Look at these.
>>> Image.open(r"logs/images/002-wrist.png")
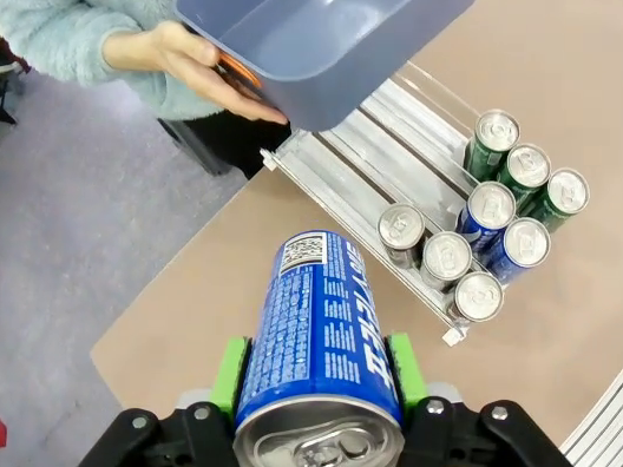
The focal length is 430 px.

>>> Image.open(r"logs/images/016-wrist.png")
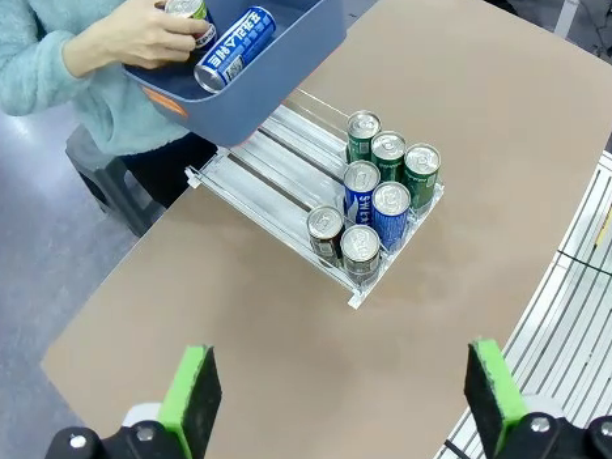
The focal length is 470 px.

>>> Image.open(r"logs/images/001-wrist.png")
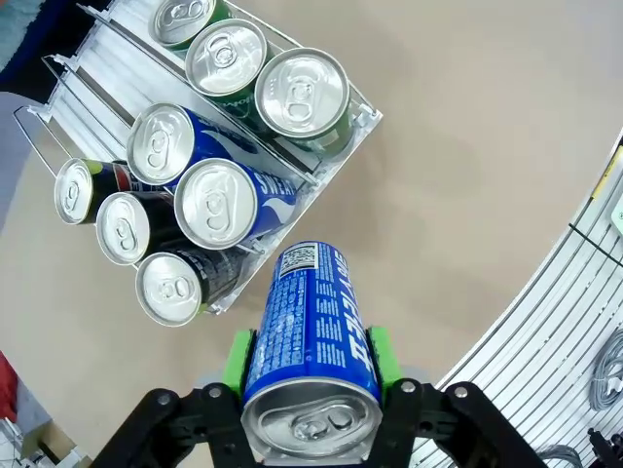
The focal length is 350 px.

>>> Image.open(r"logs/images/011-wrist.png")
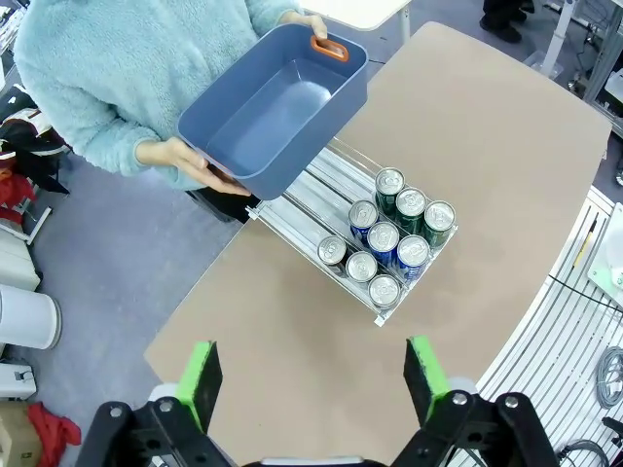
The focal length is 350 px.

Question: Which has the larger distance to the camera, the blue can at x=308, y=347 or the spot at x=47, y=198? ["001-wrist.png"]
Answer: The spot at x=47, y=198.

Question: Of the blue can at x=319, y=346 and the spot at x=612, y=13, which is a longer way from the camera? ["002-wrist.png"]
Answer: The spot at x=612, y=13.

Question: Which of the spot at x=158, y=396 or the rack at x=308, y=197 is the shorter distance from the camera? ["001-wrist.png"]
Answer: The spot at x=158, y=396.

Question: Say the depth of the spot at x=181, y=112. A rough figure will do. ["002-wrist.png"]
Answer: 24 in.

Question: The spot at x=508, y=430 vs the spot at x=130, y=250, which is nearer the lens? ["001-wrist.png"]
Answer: The spot at x=508, y=430.

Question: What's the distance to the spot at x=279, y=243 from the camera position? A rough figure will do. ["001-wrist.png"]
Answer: 13 in.

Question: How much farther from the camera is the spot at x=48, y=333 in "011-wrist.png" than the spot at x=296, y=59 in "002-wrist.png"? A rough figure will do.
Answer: 54 in.

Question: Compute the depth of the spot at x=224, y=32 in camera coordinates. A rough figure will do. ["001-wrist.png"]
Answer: 7 in.

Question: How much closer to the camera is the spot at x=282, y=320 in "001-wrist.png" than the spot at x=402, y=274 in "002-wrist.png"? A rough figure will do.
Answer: 16 in.

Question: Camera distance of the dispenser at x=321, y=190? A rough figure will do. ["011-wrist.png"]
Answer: 30 in.

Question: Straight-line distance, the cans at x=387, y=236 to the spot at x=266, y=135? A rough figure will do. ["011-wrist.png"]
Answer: 10 in.

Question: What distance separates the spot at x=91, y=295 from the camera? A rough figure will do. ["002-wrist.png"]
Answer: 65 in.

